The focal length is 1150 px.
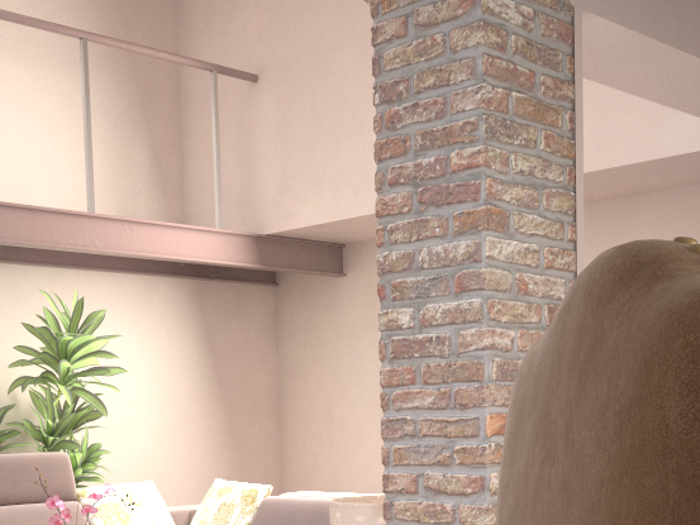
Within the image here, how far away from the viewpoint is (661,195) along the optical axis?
20.1 feet

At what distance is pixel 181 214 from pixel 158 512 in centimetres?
246

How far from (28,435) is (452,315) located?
14.5 ft

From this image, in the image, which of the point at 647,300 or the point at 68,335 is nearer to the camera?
the point at 647,300

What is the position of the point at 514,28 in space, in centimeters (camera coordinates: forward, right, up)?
(324, 44, 61)

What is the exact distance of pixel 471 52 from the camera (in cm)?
315

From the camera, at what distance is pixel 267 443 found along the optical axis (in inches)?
319

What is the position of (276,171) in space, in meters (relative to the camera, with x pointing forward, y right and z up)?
(7.32, -0.44, 0.53)

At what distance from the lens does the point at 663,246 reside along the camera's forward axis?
0.84m

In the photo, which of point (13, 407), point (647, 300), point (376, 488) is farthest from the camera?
point (376, 488)

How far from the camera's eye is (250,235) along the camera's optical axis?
729cm

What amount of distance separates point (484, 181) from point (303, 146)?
13.6 ft

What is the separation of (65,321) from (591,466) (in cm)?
598

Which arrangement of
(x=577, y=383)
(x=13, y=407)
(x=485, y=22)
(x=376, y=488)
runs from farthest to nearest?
(x=376, y=488), (x=13, y=407), (x=485, y=22), (x=577, y=383)

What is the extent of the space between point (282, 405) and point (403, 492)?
505 centimetres

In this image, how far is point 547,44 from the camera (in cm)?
334

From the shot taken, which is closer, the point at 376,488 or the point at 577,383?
the point at 577,383

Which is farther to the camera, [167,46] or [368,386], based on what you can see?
[167,46]

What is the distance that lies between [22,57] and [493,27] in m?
4.79

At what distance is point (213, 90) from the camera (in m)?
7.26

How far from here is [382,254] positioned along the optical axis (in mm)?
3313

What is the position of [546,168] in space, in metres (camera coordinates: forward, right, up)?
(3.27, 0.54, 0.25)

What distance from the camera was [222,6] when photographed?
7802 mm
